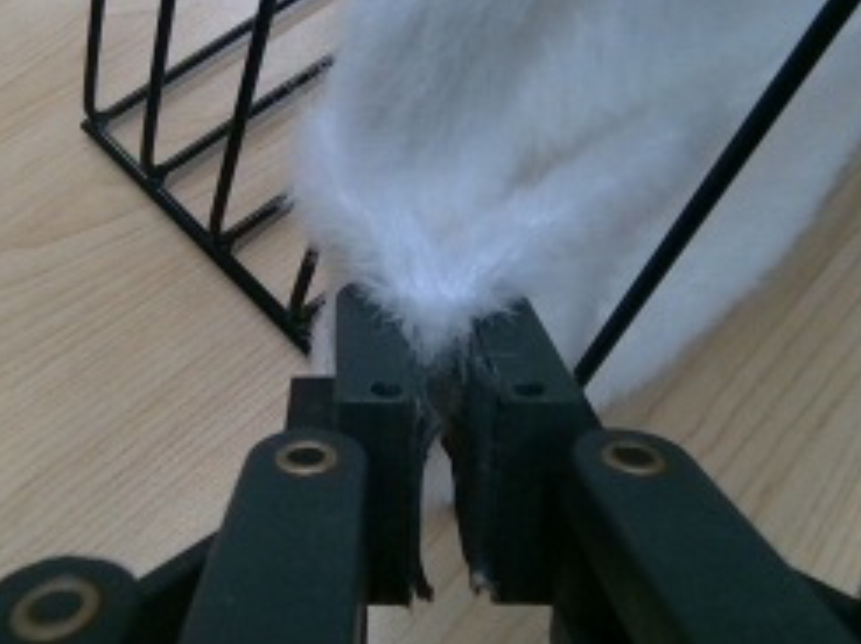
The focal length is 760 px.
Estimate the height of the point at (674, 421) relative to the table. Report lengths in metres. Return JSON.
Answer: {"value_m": 0.000}
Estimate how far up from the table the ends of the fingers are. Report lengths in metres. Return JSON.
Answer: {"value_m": 0.064}
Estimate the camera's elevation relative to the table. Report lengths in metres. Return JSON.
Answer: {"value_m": 0.164}
